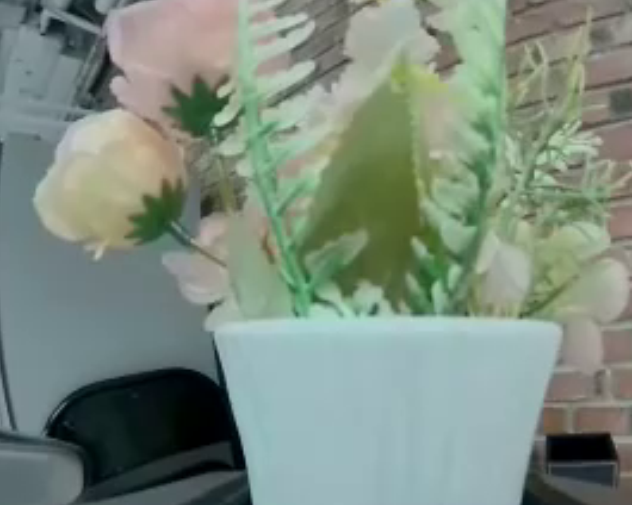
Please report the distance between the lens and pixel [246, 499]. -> 69 millimetres.
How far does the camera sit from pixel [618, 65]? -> 396 millimetres.
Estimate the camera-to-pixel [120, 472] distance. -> 644 millimetres.
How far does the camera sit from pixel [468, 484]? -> 48 millimetres.
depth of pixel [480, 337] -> 48 millimetres.
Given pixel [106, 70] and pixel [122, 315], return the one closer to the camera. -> Pixel [122, 315].
